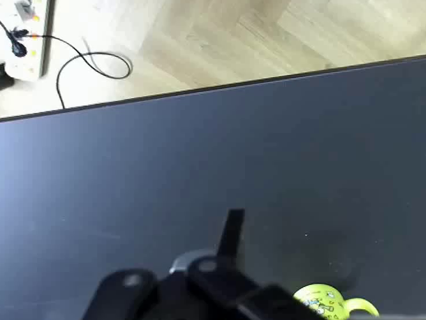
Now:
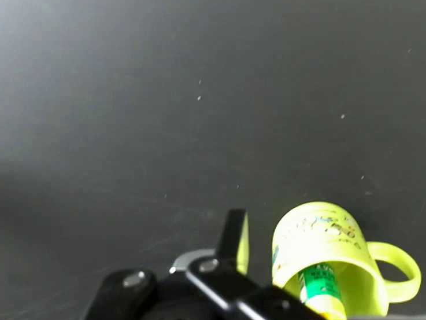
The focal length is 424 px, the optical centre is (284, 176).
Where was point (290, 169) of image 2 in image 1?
[284, 274]
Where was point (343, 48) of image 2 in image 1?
[292, 201]
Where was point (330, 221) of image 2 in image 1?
[317, 302]
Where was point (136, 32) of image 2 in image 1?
[169, 233]
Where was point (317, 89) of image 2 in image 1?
[285, 227]
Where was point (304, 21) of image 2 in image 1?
[264, 195]
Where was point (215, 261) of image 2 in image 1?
on the gripper
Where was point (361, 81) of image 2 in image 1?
[309, 214]
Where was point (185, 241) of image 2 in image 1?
out of view
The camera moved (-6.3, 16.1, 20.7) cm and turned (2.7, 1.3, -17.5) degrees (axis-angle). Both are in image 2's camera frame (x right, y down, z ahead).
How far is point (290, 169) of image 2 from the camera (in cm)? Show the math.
Same point in image 1: (284, 274)
Lens distortion: small
Without the rotation = (284, 274) rotated by (-2.7, -1.3, 17.5) degrees = (242, 289)
Disparity in y = 289 − 169 = 120 px
Pixels from centre = 289 − 176 = 113 px
Depth = (focal length × move down − pixels from centre × move ahead) / disparity = (424 × 16.1 − 113 × 20.7) / 120 = (6826.4 − 2339.1) / 120 = 4487.3 / 120 = 37.4 cm
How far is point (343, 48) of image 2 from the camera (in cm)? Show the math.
Same point in image 1: (292, 201)
Lens distortion: small
Without the rotation = (292, 201) rotated by (-2.7, -1.3, 17.5) degrees = (272, 221)
Disparity in y = 221 − 48 = 173 px
Pixels from centre = 221 − 176 = 45 px
Depth = (focal length × move down − pixels from centre × move ahead) / disparity = (424 × 16.1 − 45 × 20.7) / 173 = (6826.4 − 931.5) / 173 = 5894.9 / 173 = 34.1 cm
